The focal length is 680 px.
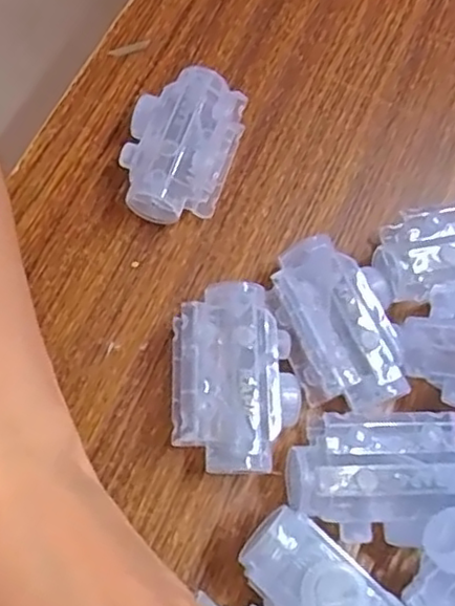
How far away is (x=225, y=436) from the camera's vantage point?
246 mm

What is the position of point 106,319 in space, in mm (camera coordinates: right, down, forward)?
(-50, 7, 279)

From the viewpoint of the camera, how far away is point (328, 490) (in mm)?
247

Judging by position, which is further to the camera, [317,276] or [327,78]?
[327,78]

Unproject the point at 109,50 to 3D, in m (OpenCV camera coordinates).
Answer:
(-0.057, -0.122, 0.316)

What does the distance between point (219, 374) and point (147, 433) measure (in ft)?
0.136

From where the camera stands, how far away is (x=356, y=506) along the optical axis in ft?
0.809

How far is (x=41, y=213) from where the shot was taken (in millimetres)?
290

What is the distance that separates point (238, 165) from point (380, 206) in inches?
2.65

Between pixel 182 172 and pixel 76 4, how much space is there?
1.559 m

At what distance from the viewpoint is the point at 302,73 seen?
32.9cm

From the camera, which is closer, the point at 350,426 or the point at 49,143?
the point at 350,426

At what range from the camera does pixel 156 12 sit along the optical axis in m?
0.328

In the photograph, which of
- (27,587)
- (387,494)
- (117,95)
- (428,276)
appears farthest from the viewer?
(117,95)

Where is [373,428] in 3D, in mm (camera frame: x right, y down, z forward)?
(52, 44, 249)

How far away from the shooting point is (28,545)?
179 mm

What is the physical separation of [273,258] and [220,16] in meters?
0.133

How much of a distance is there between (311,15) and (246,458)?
0.742 feet

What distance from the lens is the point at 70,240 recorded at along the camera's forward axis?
0.288 metres

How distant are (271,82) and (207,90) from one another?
1.77 inches

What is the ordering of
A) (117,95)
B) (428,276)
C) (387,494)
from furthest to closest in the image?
1. (117,95)
2. (428,276)
3. (387,494)

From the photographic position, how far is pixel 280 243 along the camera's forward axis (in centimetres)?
29.9

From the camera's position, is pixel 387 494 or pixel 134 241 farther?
pixel 134 241
